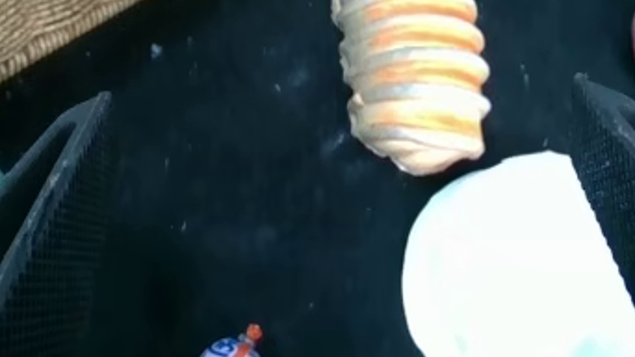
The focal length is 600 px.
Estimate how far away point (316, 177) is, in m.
0.26
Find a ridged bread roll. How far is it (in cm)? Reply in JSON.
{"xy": [405, 10], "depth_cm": 24.7}
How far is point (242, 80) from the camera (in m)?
0.27
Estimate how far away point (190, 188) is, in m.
0.25
